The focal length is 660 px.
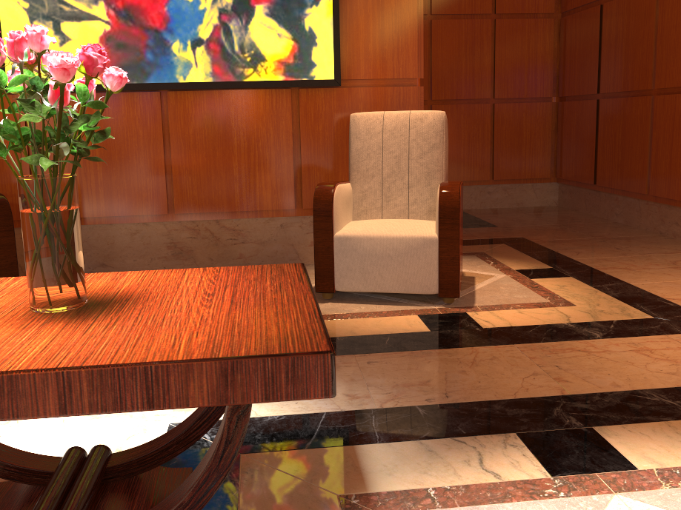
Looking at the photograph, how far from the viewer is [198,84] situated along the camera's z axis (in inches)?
152

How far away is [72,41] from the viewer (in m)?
3.74

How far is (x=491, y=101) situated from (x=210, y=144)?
342cm

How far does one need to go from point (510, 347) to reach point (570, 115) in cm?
423

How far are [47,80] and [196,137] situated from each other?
273 cm

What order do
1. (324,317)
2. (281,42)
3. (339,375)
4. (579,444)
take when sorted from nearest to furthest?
(579,444) → (339,375) → (324,317) → (281,42)

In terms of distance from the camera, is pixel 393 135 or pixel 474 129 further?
pixel 474 129

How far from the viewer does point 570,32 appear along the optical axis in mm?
6138

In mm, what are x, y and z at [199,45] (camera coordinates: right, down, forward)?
(-836, -1244, 3830)

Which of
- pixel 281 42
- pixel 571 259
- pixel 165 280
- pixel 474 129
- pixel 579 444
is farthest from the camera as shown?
pixel 474 129

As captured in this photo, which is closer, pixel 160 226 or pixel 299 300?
pixel 299 300

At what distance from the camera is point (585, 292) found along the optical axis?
3474 mm

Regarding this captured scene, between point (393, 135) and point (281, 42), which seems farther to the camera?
point (281, 42)

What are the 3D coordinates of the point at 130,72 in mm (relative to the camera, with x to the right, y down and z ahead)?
(-1238, -1080, 3809)

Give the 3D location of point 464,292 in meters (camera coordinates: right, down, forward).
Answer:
(0.66, 0.20, 3.51)

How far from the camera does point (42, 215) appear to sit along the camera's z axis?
1342 millimetres

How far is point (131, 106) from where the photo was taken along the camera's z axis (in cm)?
391

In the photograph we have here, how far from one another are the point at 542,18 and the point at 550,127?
1.05m

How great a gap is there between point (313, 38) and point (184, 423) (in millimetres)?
2816

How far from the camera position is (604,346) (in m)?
2.66

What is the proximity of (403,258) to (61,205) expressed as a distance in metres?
2.11

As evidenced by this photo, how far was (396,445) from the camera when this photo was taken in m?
1.90

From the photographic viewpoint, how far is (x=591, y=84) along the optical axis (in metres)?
5.81
